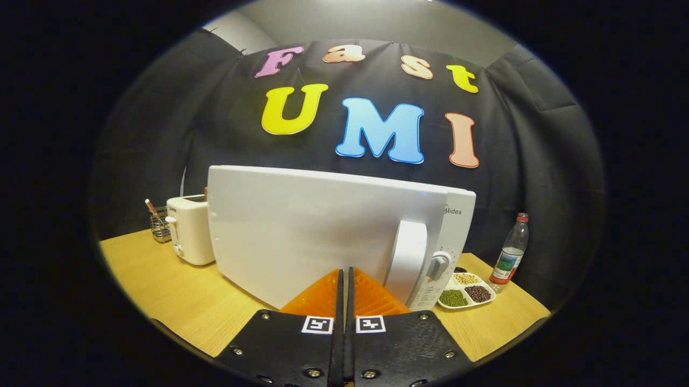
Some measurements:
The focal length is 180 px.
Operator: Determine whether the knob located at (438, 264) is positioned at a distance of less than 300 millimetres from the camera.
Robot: yes
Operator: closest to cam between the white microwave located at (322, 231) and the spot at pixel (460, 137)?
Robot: white microwave located at (322, 231)
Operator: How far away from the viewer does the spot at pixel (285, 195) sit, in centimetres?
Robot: 16.1
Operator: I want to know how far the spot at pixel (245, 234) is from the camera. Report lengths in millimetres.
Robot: 190
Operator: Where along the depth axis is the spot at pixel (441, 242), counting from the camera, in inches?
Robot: 7.3
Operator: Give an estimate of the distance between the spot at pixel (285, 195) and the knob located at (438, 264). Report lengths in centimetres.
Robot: 19.7
